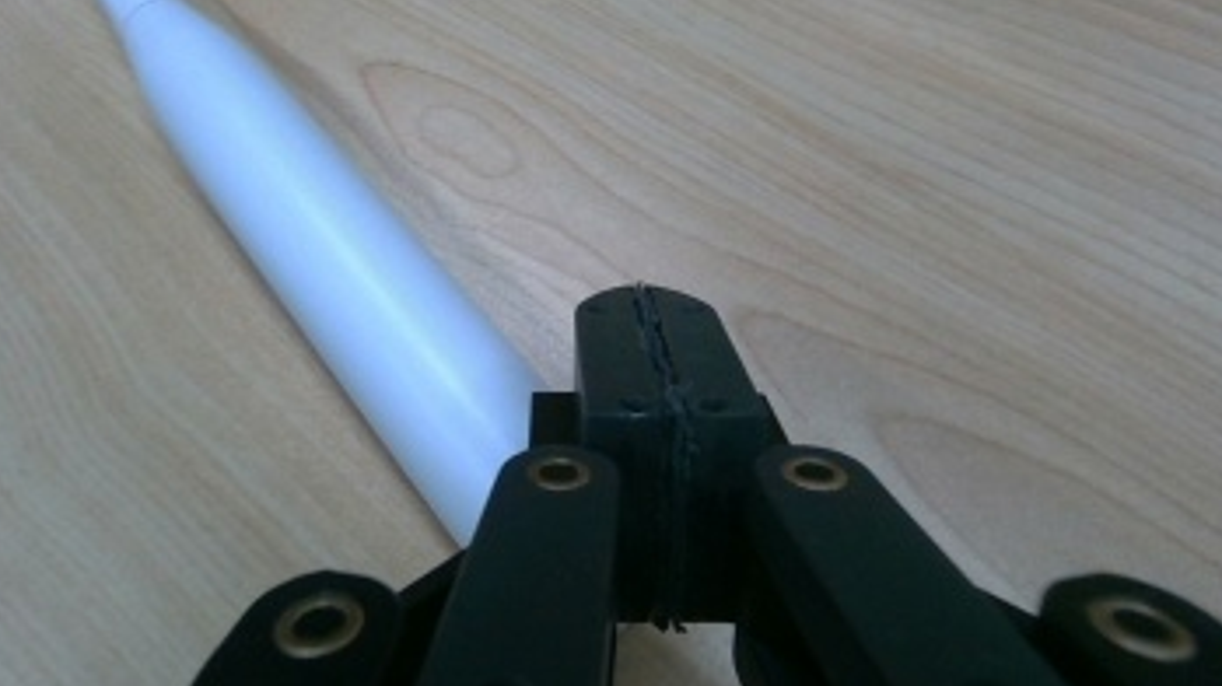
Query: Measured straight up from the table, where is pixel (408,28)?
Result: Its height is 0 mm.
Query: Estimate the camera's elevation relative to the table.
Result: It's 127 mm up.
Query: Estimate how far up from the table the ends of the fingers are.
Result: The drop is 22 mm.
